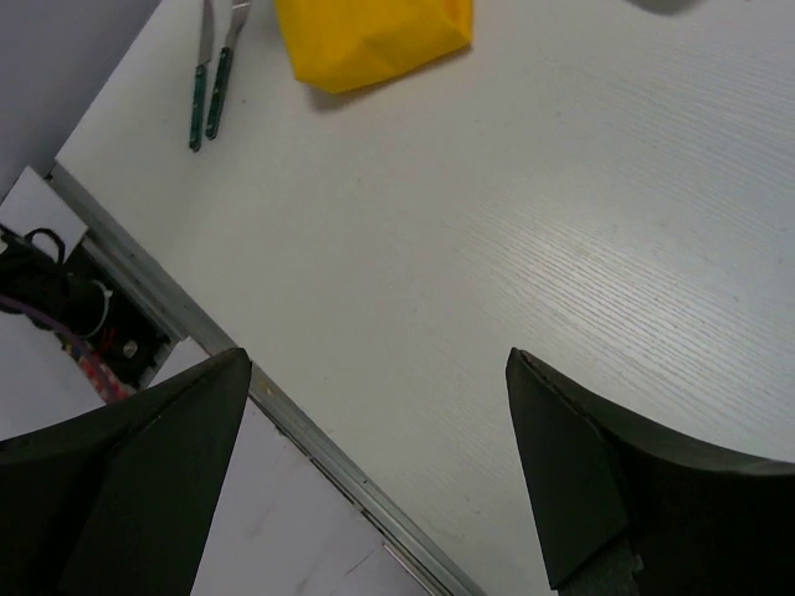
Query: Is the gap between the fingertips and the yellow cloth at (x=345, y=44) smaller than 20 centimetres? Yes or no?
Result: No.
